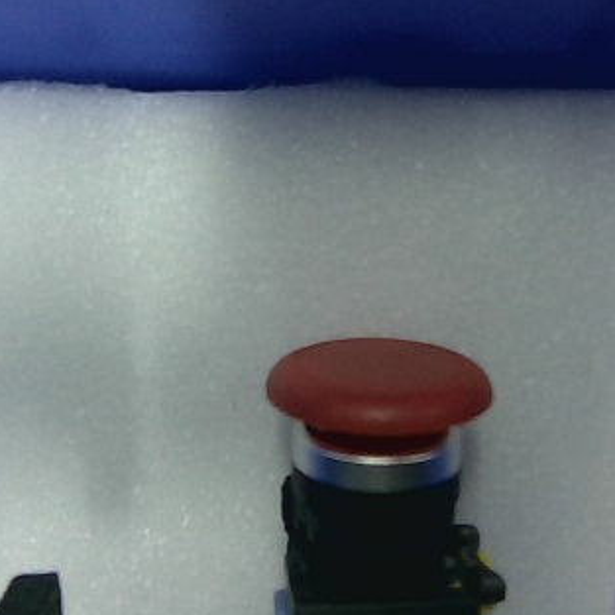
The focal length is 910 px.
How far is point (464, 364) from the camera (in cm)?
16.0
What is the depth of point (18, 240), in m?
0.174
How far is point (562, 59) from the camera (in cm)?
16.8
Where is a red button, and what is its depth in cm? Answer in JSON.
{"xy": [376, 388], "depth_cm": 14.8}
